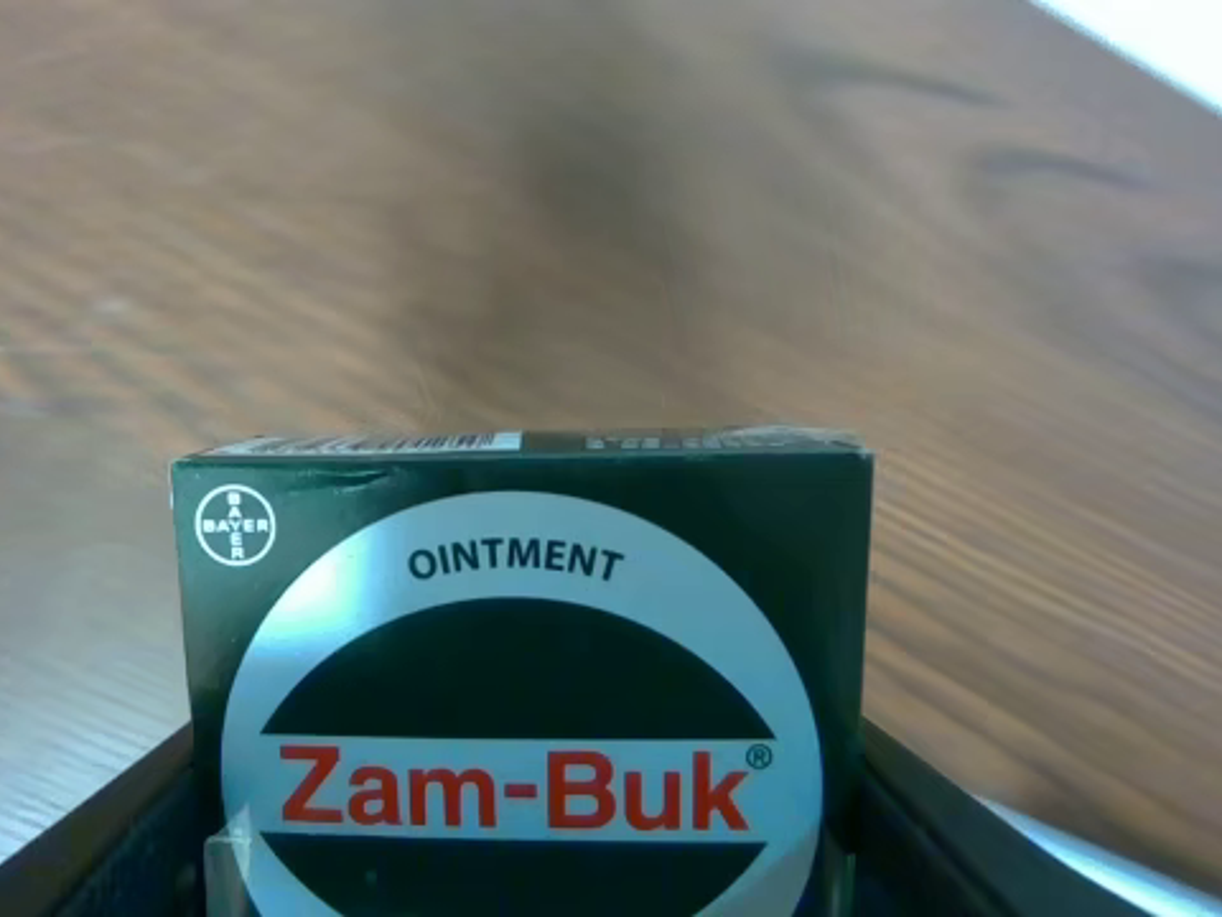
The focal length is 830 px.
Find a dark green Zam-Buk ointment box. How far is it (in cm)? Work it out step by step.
Position in the image: (525, 625)
Edges: (189, 672), (861, 672)
Apparent size = 861 − 189 = 672 px
Actual size ≈ 6.2 cm
Distance from the camera = focal length × actual size ÷ apparent size = 830 × 6.2 ÷ 672 = 7.7 cm
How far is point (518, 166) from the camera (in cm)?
31.2
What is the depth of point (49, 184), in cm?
27.4
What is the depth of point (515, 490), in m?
0.073
